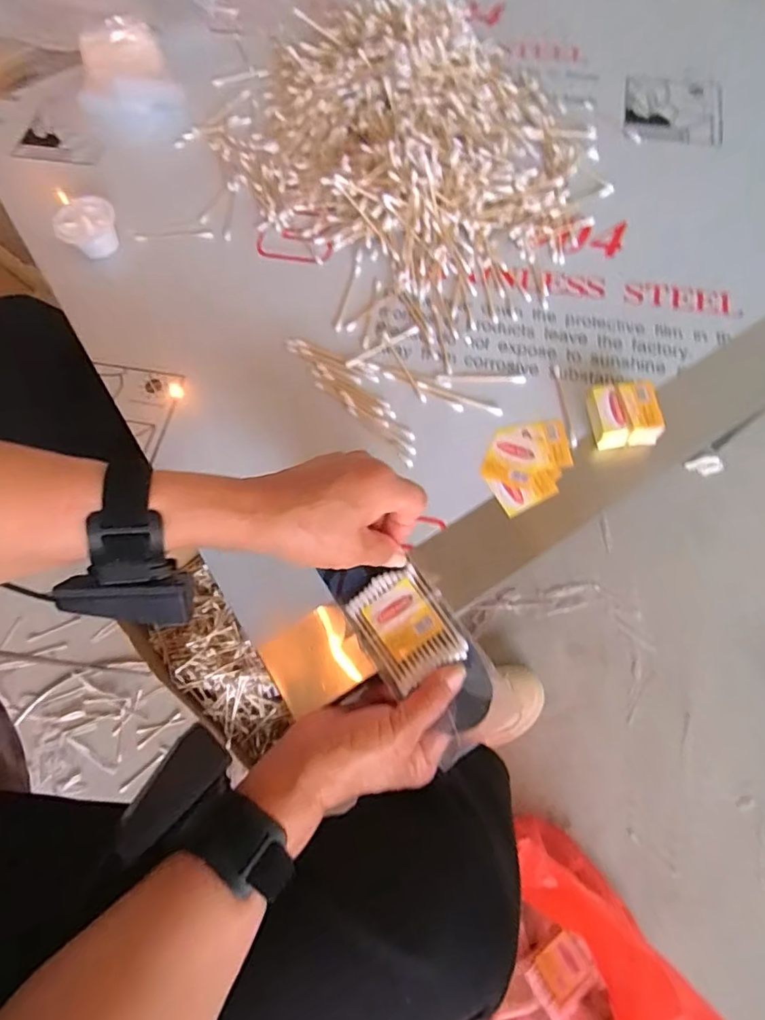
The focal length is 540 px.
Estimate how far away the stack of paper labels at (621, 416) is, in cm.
41.2
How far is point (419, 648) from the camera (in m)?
0.361
